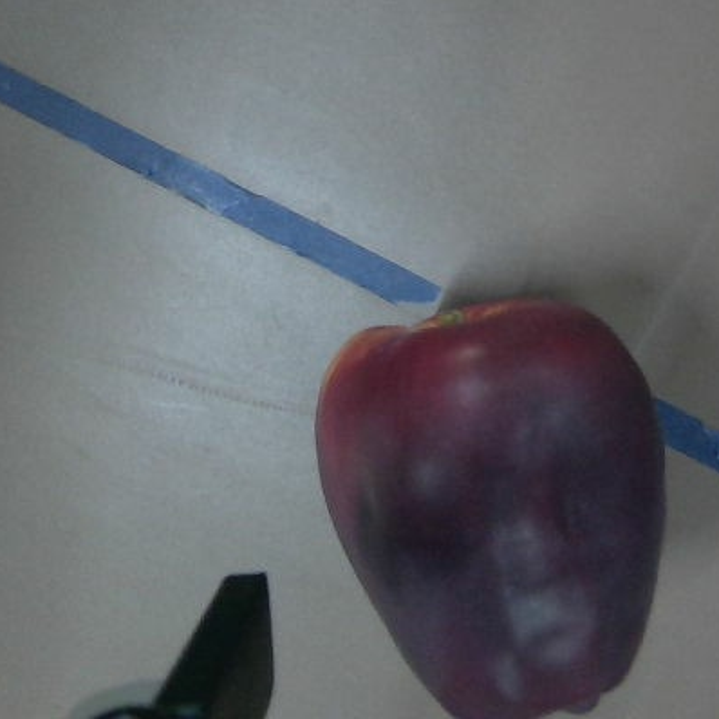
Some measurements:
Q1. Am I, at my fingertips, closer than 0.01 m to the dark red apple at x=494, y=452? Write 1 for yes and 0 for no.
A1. 0

